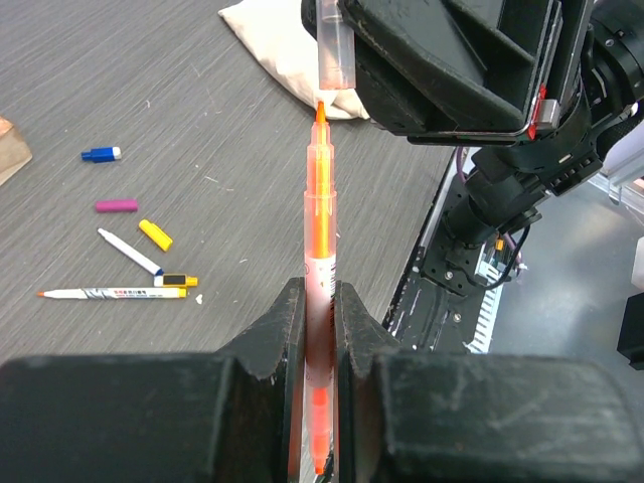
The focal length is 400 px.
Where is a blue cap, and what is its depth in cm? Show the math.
Position in the image: (102, 153)
Opposite edges: (81, 154), (121, 154)
Apparent size = 121 - 81 = 40 px
Actual size ~ 4.3 cm
Depth = focal length * actual size / apparent size = 400 * 4.3 / 40 = 43.0 cm
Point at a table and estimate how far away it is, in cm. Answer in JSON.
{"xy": [202, 101], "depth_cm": 53.5}
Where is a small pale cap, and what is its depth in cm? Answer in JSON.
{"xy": [334, 55], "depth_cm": 10.2}
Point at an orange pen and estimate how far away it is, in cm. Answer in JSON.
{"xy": [320, 201], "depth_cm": 11.4}
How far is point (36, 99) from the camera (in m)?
0.465
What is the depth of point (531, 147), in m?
0.219
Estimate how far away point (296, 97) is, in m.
0.585
